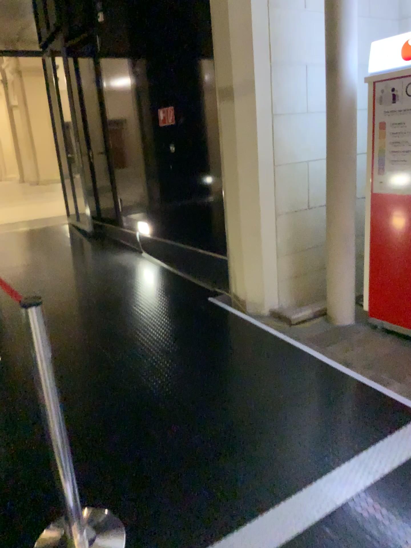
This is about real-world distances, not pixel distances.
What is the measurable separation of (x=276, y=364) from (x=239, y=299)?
3.81ft

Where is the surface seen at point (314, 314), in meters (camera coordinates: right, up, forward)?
(0.94, -0.40, 3.92)

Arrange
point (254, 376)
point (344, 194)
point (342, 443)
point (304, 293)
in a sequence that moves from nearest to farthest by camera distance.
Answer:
point (342, 443)
point (254, 376)
point (344, 194)
point (304, 293)

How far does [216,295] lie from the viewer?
13.8 ft

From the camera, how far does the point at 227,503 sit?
6.22ft

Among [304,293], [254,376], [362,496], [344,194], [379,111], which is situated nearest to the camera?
[362,496]

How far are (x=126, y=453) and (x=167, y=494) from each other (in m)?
0.34

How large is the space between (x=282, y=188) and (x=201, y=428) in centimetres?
217

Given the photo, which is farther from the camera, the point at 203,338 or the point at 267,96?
the point at 267,96

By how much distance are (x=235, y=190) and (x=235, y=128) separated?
48 cm

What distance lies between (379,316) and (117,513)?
7.96ft

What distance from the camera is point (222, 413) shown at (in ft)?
8.14

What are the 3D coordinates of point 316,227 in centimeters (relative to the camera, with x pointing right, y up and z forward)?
(101, 37, 412)

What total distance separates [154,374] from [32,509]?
42.8 inches

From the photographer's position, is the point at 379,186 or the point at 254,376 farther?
the point at 379,186

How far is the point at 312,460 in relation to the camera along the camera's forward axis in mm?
2115

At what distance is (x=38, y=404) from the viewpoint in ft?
7.53

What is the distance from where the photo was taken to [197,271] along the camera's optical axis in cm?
432

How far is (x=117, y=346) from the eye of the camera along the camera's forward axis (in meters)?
3.27

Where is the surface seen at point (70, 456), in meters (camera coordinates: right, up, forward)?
(-0.56, -0.79, 1.92)

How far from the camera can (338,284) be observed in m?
3.55

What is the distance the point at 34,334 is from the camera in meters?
1.44
